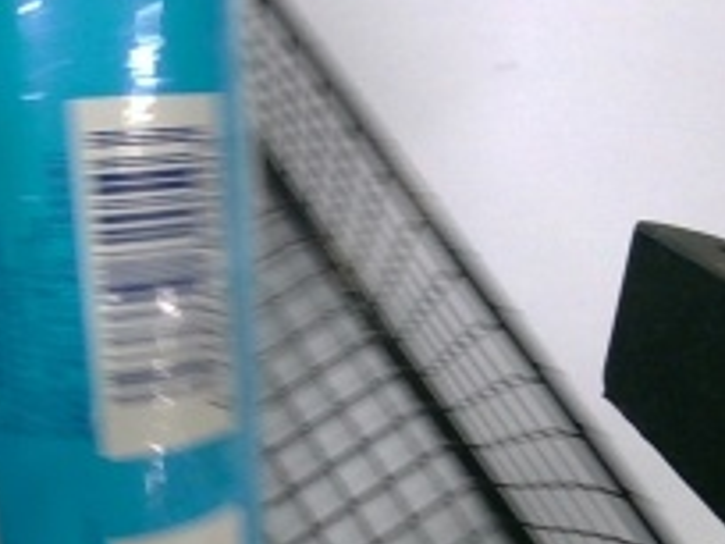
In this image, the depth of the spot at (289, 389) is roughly 9.3 inches.
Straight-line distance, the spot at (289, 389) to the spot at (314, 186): 2.5 inches.
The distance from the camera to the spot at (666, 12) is 10.9 inches.
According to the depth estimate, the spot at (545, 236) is 10.0 inches from the camera.
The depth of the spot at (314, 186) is 9.7 inches.
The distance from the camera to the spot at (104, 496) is 4.5 inches.
